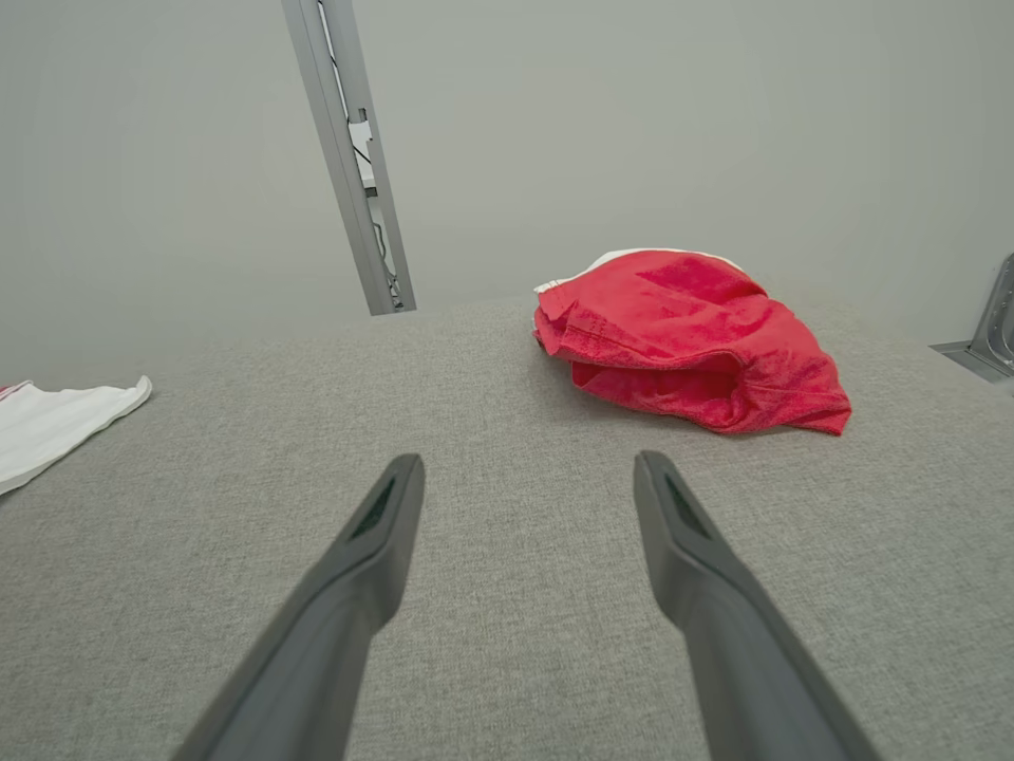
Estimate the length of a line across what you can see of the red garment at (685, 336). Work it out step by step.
Actual span ≈ 18.6 cm
Edges: (539, 296), (837, 378)
Span in the image = √((837 − 539)² + (378 − 296)²) = 309 px
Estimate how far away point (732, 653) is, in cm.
6.7
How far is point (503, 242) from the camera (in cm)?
73.3
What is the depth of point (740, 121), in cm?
67.2
